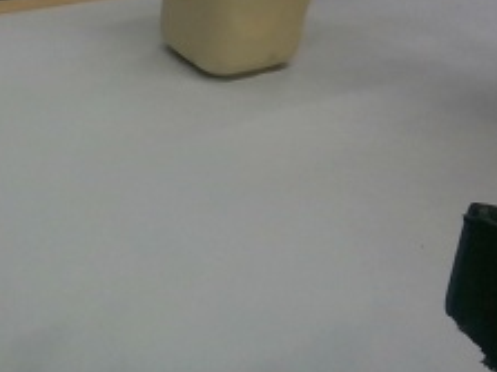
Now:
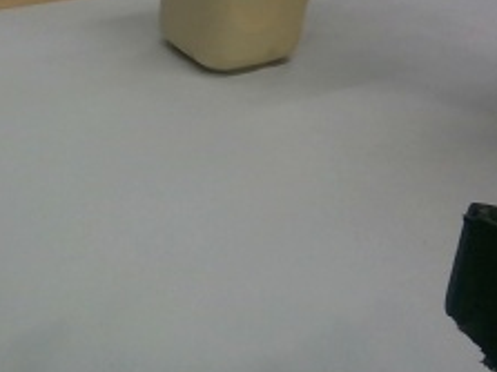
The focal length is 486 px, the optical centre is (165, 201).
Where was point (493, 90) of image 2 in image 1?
[492, 95]
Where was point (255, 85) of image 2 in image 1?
[255, 90]
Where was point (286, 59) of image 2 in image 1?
[286, 63]
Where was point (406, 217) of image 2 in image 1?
[406, 220]
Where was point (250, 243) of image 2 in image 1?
[251, 246]
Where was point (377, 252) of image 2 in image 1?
[377, 256]
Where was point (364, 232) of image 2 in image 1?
[364, 236]
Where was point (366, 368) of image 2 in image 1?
[366, 371]
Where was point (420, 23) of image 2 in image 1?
[419, 29]
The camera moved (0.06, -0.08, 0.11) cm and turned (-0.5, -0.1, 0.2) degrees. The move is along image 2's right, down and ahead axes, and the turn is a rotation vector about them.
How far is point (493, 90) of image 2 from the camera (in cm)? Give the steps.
In image 1: (492, 95)
Lens distortion: small
Without the rotation = (492, 95) rotated by (0.5, 0.1, -0.2) degrees = (493, 89)
Shift in y = 89 − 90 = -1 px, too small to triangulate
Estimated depth ≈ 33.1 cm
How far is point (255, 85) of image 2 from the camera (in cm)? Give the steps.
In image 1: (255, 90)
Lens distortion: small
Without the rotation = (255, 90) rotated by (0.5, 0.1, -0.2) degrees = (256, 85)
Shift in x = 256 − 255 = 1 px, too small to triangulate
Estimated depth ≈ 31.8 cm
